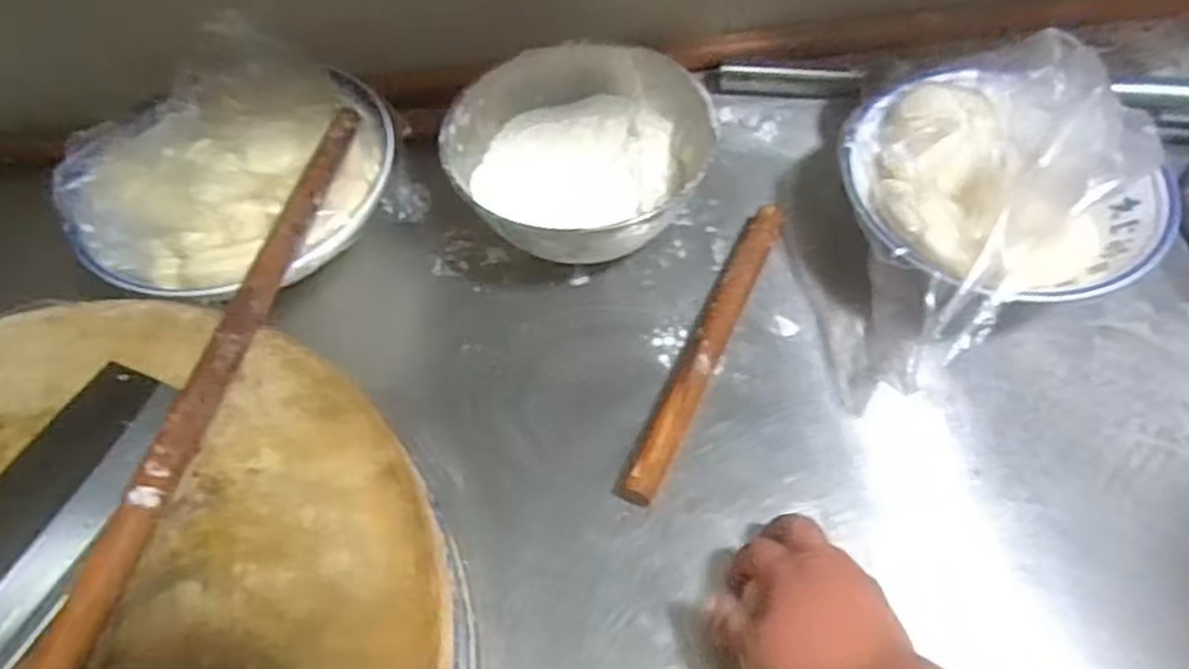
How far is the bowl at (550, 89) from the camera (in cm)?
68.1
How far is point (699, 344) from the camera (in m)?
0.612
